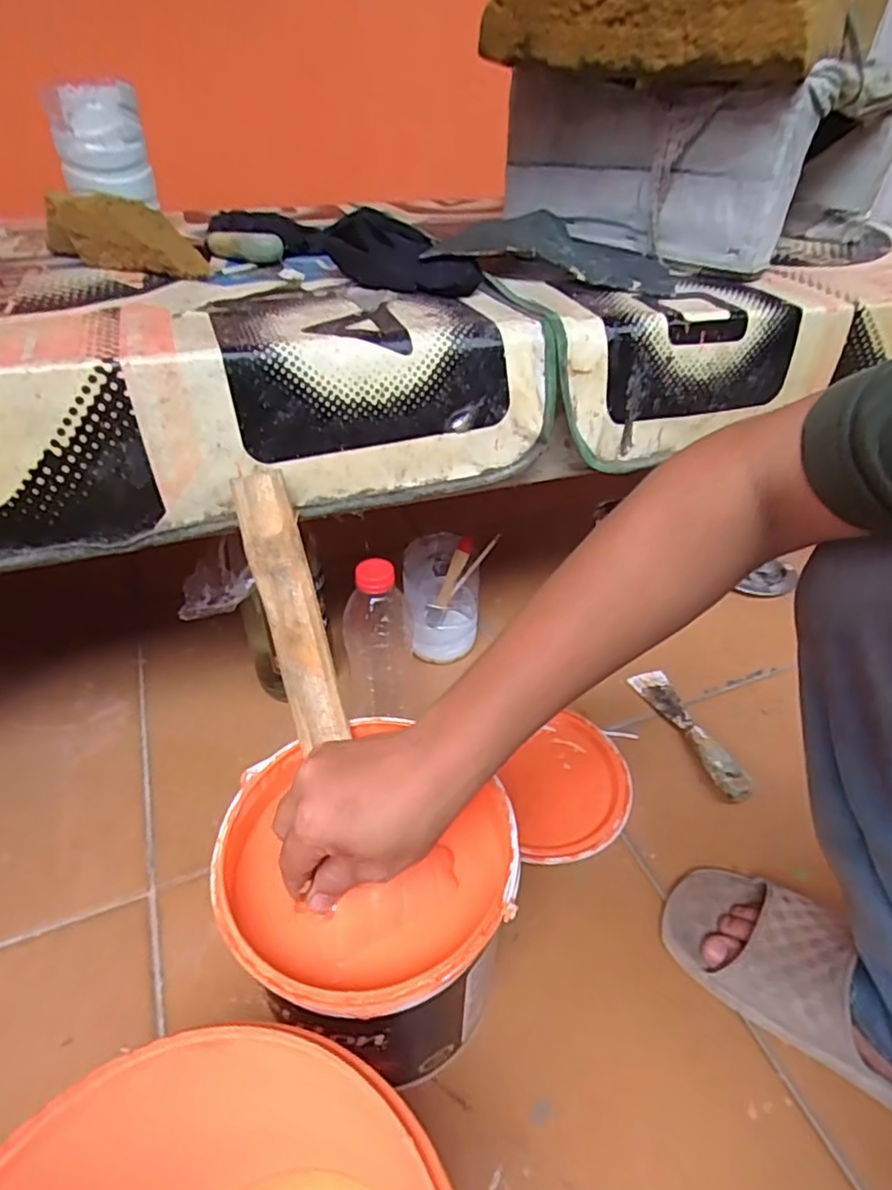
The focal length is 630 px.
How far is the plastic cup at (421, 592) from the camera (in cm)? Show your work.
Opposite edges: (442, 532), (442, 665)
True span ≈ 15.1 cm
Span in the image = 665 − 532 = 133 px
Distance = focal length × true span / span in the image = 630 × 15.1 / 133 = 71.5 cm
